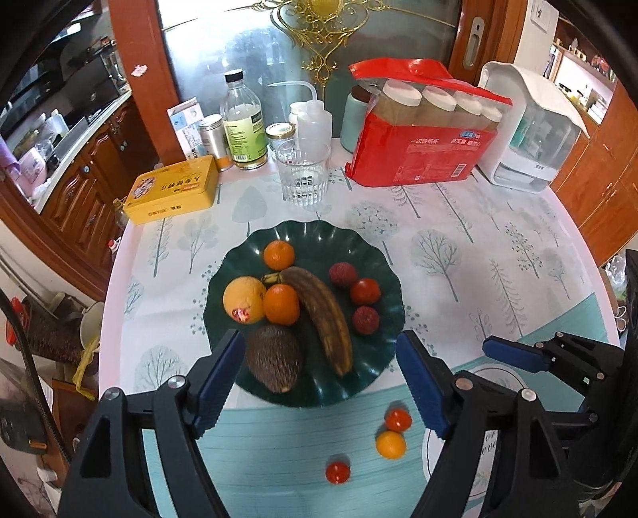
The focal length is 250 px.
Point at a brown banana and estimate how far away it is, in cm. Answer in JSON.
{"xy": [323, 314], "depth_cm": 26.3}
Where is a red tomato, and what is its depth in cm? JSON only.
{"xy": [397, 419], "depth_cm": 22.1}
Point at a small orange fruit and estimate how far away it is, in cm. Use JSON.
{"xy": [391, 444], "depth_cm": 20.3}
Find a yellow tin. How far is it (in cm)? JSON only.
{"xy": [173, 189], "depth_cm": 35.5}
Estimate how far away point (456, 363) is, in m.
0.269
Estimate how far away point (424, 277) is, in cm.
33.0
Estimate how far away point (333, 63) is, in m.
0.368
